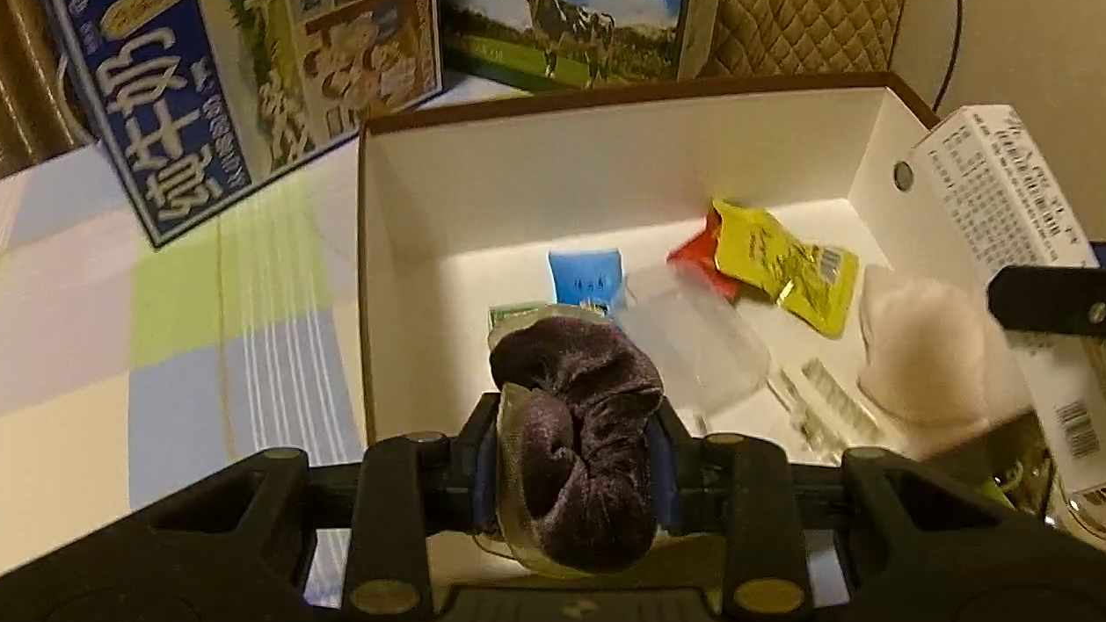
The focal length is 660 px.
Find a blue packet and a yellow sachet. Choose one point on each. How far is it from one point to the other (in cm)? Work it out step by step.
Blue packet: pixel (586, 282), depth ≈ 41.0 cm
Yellow sachet: pixel (780, 256), depth ≈ 40.8 cm
Difference in the image plane ≈ 12.5 cm
Depth difference = 41.0 − 40.8 = 0.2 cm
Straight-line distance = √(difference in the image plane² + depth difference²) = √(12.5² + 0.2²) = 12.5 cm
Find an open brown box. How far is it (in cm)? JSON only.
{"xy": [595, 150], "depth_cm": 38.9}
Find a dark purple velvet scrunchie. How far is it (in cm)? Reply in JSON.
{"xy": [582, 440], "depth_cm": 13.2}
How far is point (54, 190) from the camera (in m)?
0.450
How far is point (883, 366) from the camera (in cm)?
35.2
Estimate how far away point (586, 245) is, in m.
0.436
